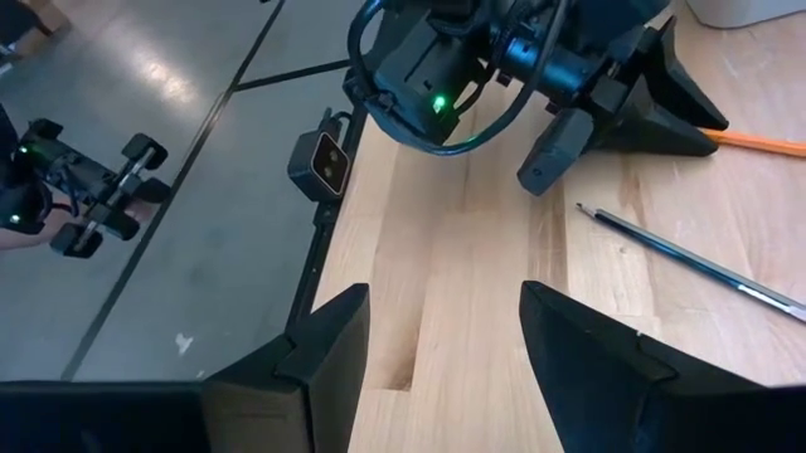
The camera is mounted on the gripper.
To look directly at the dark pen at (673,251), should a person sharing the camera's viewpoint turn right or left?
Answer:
right
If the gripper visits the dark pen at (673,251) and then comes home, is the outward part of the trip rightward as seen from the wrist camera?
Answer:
yes
